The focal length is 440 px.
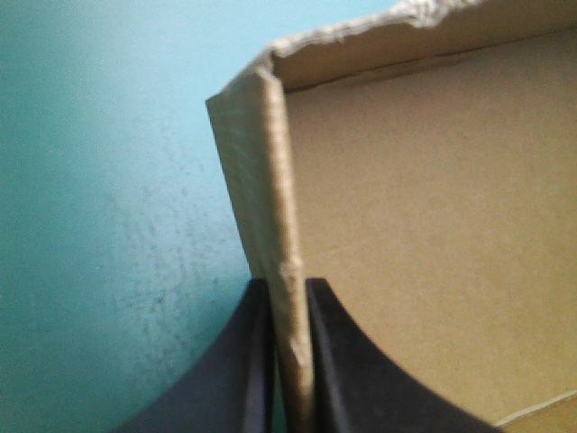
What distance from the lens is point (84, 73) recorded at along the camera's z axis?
0.37 m

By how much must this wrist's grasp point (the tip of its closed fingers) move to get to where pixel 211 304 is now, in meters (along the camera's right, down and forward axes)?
(-0.053, 0.046, 0.195)

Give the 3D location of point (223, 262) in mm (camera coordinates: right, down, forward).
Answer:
(-46, 50, 330)

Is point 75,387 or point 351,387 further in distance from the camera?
point 75,387

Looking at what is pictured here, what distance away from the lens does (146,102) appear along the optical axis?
0.37m

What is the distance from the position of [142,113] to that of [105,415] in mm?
222

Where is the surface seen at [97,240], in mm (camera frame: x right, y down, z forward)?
(-131, 32, 314)

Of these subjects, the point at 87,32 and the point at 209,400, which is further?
the point at 87,32

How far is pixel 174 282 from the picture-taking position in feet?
1.03

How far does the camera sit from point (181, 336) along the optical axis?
301mm

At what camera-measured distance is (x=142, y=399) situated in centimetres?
28.0

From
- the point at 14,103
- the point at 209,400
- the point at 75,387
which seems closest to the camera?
the point at 209,400

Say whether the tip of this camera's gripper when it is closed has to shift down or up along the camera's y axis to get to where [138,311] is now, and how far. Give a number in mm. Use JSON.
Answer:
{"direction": "down", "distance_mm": 47}

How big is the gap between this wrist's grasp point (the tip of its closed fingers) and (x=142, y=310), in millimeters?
211

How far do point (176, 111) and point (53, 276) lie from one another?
0.522 ft

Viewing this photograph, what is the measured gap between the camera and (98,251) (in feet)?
1.02

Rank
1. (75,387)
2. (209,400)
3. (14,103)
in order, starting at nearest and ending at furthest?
(209,400)
(75,387)
(14,103)

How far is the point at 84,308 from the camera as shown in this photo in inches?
11.56

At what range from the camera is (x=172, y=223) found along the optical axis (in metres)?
0.33

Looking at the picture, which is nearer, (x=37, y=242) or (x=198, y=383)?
(x=198, y=383)

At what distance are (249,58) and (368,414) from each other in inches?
15.59

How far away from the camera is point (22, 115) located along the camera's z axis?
0.34 meters

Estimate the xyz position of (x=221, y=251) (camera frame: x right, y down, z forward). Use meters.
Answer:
(-0.048, 0.043, 0.333)

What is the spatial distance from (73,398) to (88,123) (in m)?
0.20

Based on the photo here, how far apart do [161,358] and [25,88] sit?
232 millimetres

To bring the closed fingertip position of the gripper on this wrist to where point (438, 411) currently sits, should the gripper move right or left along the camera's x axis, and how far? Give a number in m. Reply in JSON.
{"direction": "right", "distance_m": 0.019}

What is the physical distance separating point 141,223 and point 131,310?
0.06 m
